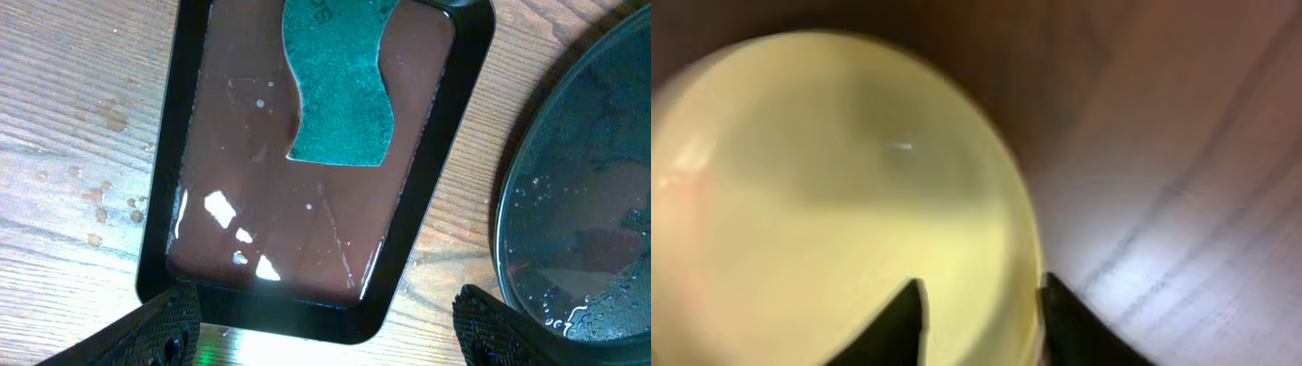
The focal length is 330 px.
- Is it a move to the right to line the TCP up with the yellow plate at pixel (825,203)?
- No.
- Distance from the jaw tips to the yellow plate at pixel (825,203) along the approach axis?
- Moving straight along its axis, the tool tip reaches the level of the yellow plate at pixel (825,203) after 0.059 m.
